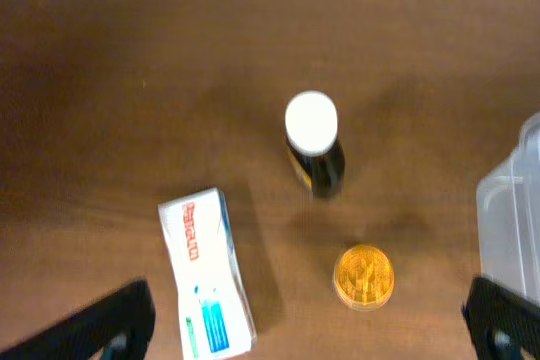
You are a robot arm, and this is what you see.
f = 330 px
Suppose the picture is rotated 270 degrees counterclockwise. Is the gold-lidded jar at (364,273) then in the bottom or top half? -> bottom
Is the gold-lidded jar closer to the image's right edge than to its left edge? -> yes
